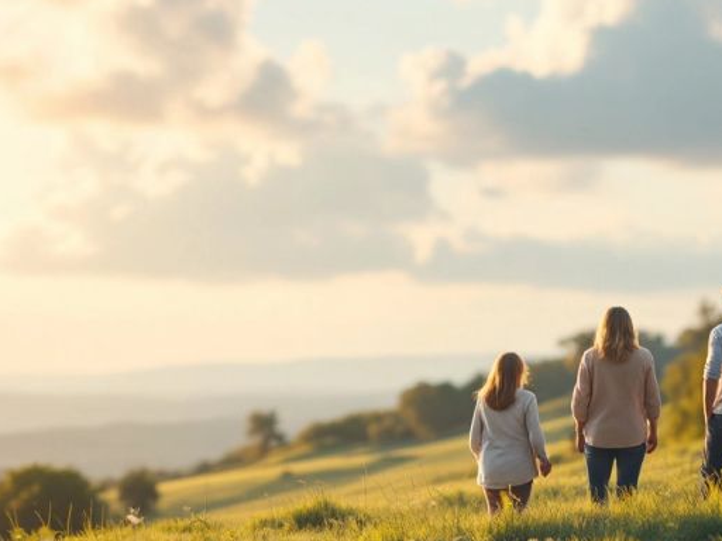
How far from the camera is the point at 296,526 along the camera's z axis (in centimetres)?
1216

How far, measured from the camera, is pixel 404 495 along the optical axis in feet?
58.8

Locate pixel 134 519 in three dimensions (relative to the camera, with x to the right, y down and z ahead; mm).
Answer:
(-1972, 2166, 8942)

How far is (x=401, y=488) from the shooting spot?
2420 cm

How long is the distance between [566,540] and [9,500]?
1617 inches

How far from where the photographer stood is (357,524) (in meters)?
10.8

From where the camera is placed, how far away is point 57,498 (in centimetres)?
4439

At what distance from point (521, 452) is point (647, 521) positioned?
2299 mm

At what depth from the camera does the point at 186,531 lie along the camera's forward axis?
10583 mm

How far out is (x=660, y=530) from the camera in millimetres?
8259

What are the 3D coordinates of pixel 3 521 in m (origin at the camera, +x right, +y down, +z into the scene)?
(-16.09, 11.33, 45.96)

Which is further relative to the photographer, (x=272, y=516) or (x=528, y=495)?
(x=272, y=516)

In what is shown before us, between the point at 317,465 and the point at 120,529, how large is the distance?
64.9 metres

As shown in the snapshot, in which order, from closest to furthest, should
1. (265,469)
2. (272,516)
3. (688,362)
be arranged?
(272,516) → (688,362) → (265,469)

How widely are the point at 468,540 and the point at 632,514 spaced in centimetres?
148

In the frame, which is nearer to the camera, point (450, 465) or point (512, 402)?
point (512, 402)

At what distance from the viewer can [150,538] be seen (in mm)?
8686

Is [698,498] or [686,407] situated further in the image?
[686,407]

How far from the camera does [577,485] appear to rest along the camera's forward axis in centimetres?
1741

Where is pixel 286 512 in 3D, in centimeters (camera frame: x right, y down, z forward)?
(-92, 298, 1275)

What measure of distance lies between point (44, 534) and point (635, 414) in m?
6.04

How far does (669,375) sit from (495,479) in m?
55.0

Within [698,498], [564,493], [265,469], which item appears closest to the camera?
[698,498]
